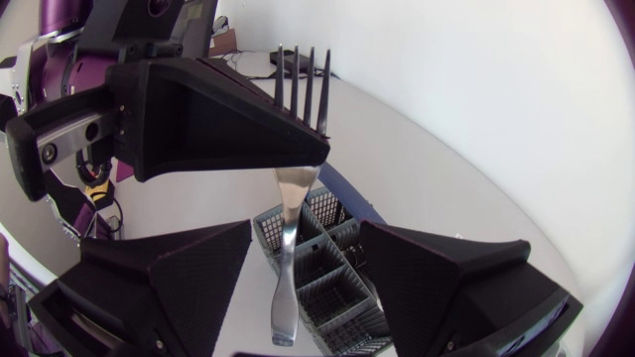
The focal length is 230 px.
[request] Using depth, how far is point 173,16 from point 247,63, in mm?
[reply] 1135 mm
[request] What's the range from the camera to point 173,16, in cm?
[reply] 8.9 cm from the camera.
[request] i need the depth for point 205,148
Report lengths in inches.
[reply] 3.4 in or so.
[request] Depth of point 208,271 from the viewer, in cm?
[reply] 6.8 cm from the camera.
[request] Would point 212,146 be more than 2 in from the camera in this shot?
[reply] Yes.
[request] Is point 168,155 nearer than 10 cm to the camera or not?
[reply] Yes.
